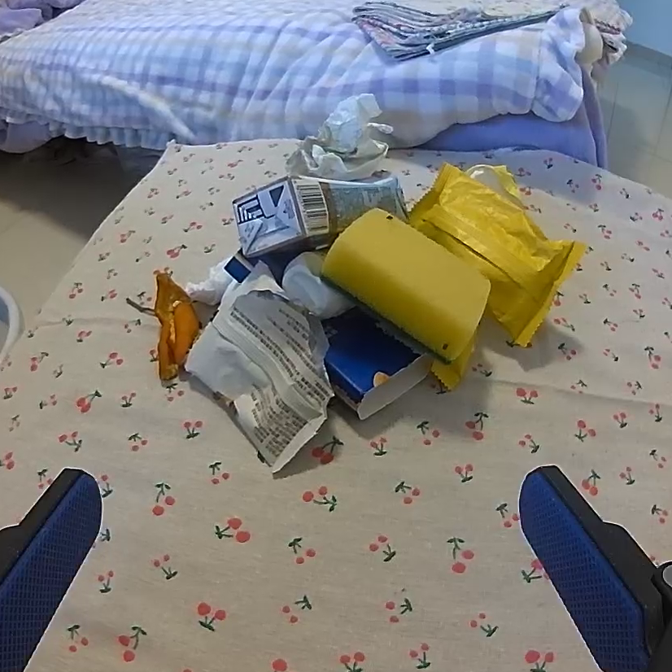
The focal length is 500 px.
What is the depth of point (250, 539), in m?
0.227
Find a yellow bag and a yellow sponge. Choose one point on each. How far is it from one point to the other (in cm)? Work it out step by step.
Yellow bag: pixel (470, 217), depth ≈ 31.1 cm
Yellow sponge: pixel (398, 272), depth ≈ 25.0 cm
Difference across the image ≈ 7.4 cm
Depth difference = 31.1 - 25.0 = 6.1 cm
Total distance = √(difference across the image² + depth difference²) = √(7.4² + 6.1²) = 9.6 cm
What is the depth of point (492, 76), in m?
0.412
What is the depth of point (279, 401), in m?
0.255
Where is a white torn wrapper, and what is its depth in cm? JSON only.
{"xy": [262, 353], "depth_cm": 27.1}
